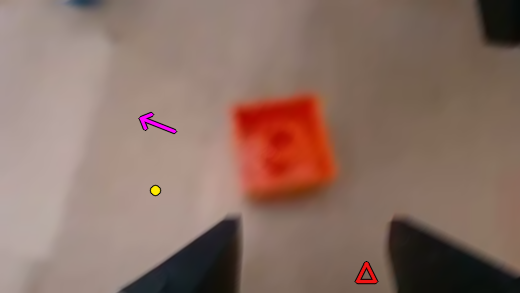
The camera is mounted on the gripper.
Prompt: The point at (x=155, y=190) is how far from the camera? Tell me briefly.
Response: 152 mm or so.

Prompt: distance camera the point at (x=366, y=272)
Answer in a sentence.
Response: Its depth is about 146 mm.

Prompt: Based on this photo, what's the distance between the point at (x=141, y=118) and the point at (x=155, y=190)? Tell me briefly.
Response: approx 30 mm

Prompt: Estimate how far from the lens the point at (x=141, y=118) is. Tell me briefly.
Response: 161 mm or so.

